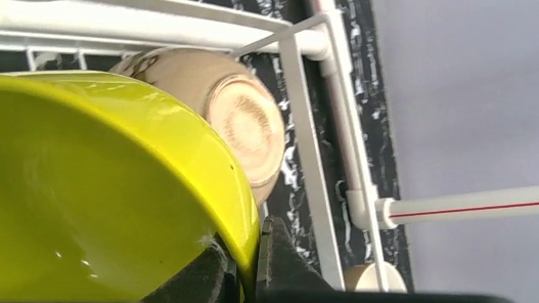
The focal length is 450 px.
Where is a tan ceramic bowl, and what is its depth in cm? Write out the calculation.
Position in the image: (198, 75)
Endpoints: (156, 49), (280, 161)
Size in pixels = √((280 - 156)² + (161 - 49)²) = 167 px
Physical size ≈ 8.9 cm
Depth = focal length × physical size / size in pixels = 450 × 8.9 / 167 = 24.0 cm
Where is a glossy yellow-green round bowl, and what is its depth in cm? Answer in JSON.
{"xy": [63, 184], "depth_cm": 15.5}
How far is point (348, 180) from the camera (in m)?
0.491
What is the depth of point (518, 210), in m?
0.385
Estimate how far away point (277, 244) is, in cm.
11.4
